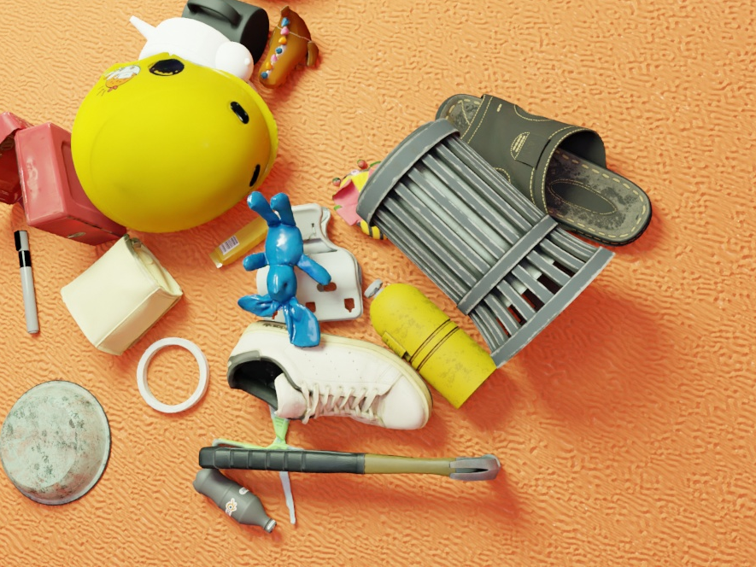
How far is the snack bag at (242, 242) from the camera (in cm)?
97.7
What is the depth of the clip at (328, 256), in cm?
93.7
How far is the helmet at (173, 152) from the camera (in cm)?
90.5
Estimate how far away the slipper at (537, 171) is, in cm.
87.6
